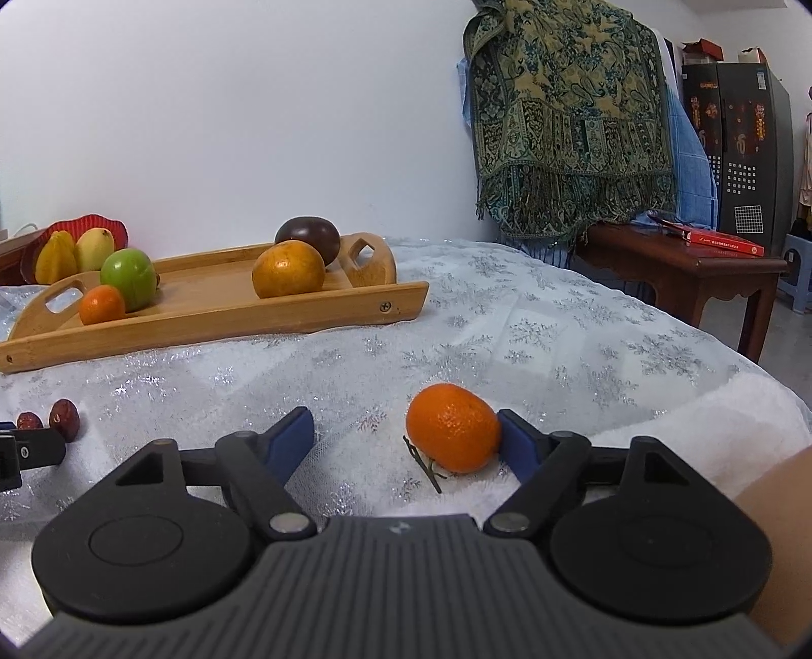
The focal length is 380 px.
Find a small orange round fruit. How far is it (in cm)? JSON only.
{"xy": [449, 422], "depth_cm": 11.9}
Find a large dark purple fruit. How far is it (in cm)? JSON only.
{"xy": [317, 232], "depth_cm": 34.3}
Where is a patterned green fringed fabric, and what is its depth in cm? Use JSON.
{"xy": [568, 85], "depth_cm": 64.4}
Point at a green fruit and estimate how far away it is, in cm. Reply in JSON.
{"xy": [128, 268], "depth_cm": 26.6}
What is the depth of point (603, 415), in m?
0.173
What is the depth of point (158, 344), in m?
0.219
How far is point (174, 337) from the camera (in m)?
0.221
